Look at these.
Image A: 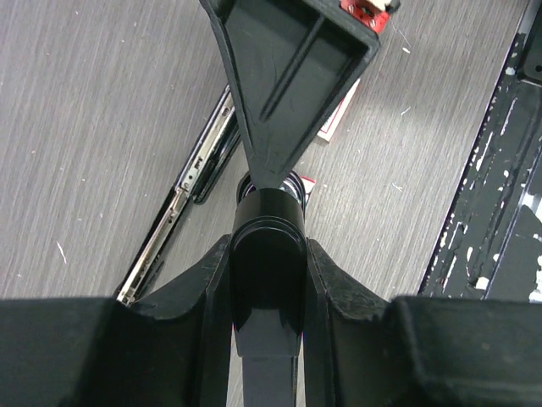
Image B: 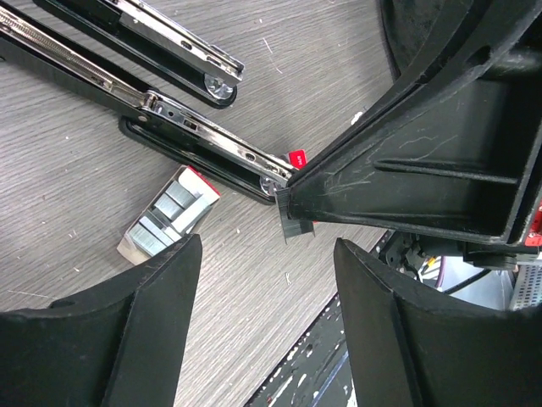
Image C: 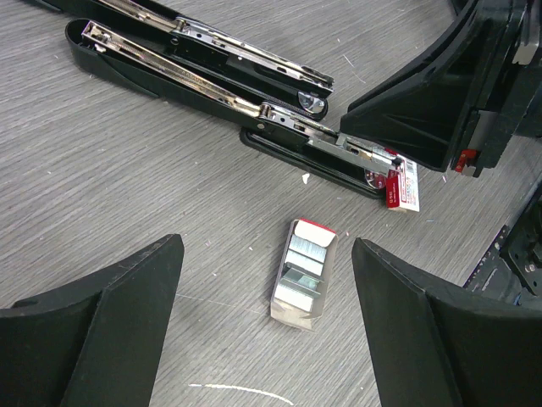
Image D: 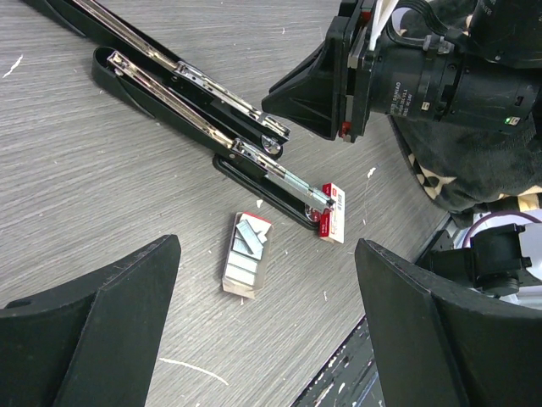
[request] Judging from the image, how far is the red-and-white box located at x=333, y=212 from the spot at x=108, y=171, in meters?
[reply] 0.248m.
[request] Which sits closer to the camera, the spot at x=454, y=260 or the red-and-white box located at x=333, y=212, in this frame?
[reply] The red-and-white box located at x=333, y=212.
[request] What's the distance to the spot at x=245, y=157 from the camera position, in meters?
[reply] 0.330m.
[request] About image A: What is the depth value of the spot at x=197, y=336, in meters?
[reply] 0.059m.
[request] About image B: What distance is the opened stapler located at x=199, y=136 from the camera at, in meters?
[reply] 0.240m.
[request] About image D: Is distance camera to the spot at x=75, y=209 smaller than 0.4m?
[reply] Yes.
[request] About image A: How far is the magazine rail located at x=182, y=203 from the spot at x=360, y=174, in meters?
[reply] 0.182m.
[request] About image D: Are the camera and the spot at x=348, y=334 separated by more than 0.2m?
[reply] Yes.
